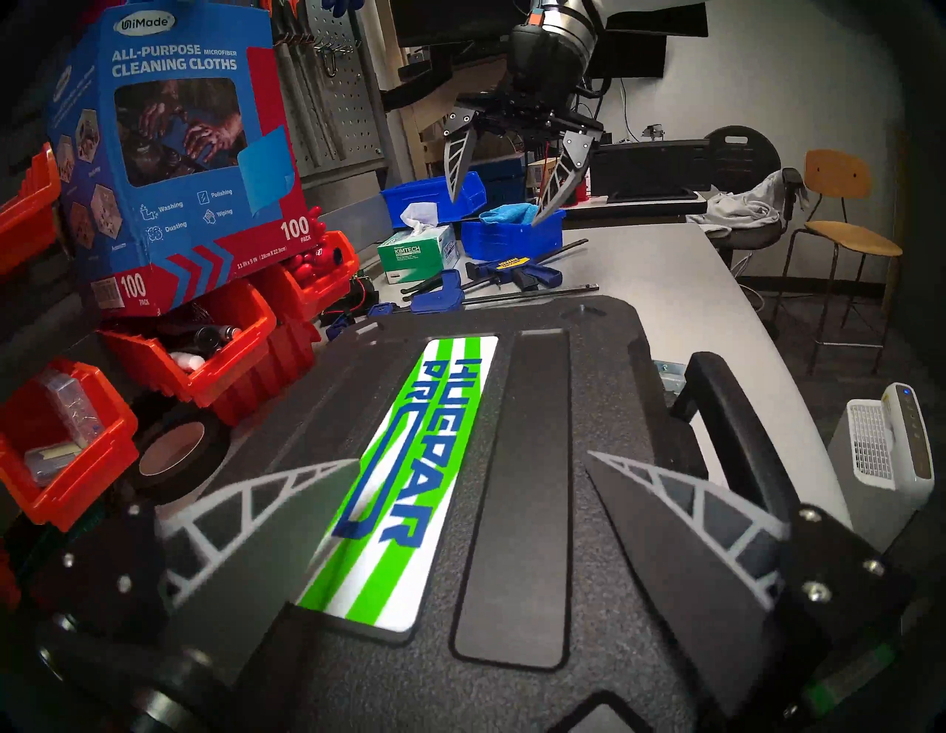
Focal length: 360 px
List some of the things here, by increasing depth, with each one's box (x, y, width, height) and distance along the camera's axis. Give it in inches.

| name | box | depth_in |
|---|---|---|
| black plastic tool case | [212, 297, 494, 436] | 6.6 |
| blue cloth | [237, 126, 58, 90] | 11.4 |
| orange plastic bin | [99, 279, 177, 129] | 12.0 |
| black tape roll | [127, 404, 103, 101] | 13.3 |
| orange plastic bin | [249, 231, 111, 91] | 13.8 |
| blue plastic bin | [382, 171, 105, 58] | 26.4 |
| blue plastic bin | [461, 209, 105, 52] | 26.4 |
| blue cloth | [479, 203, 59, 22] | 26.6 |
| gray cloth | [687, 170, 120, 69] | 54.2 |
| black office chair | [706, 126, 97, 150] | 58.1 |

